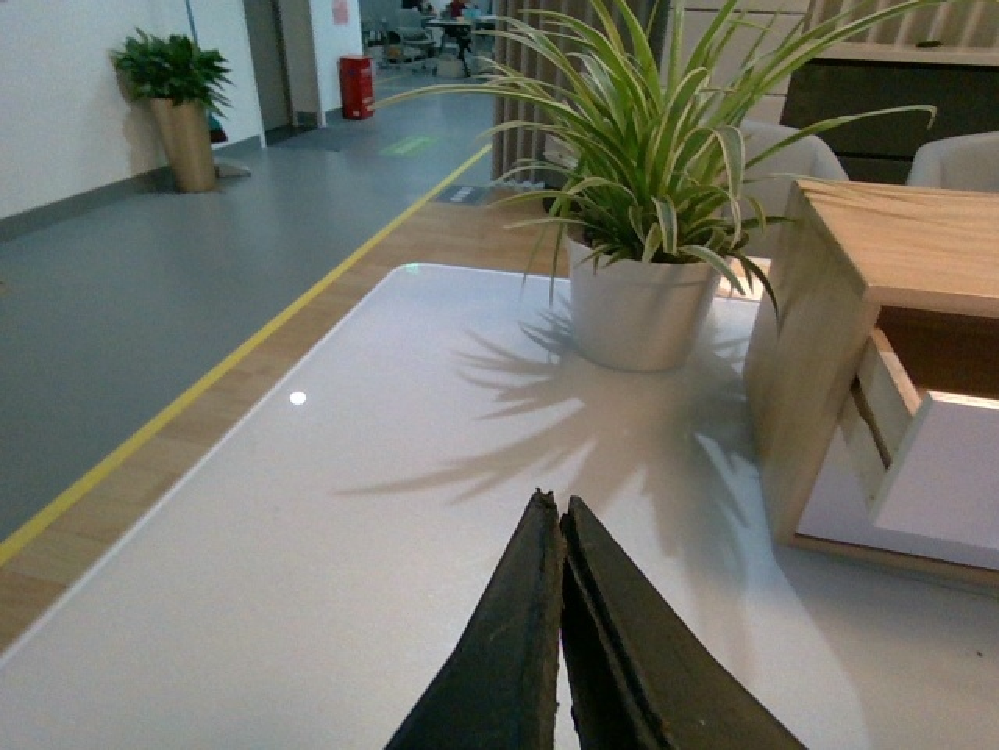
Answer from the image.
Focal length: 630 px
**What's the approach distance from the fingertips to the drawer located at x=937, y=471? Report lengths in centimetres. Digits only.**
15.3

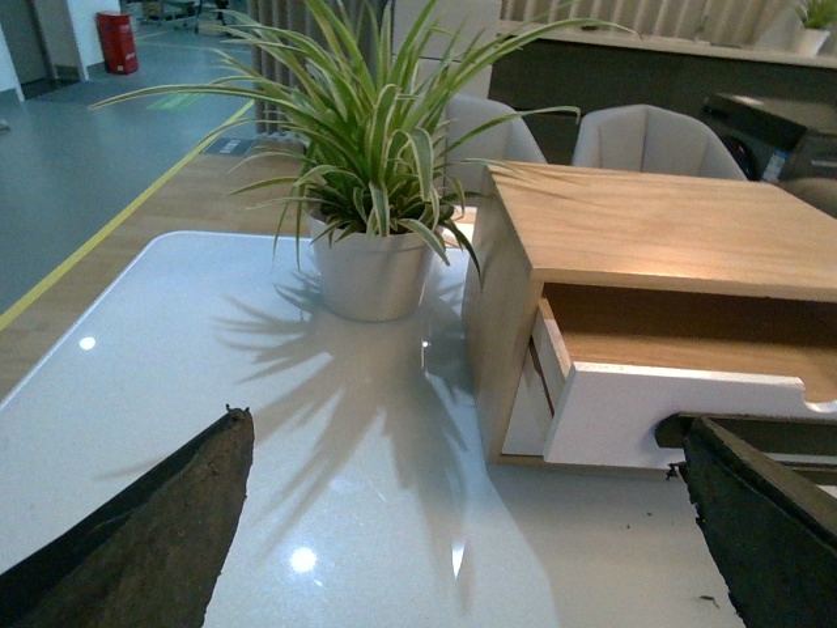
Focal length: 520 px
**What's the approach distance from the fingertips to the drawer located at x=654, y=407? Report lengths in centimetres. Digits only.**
16.6

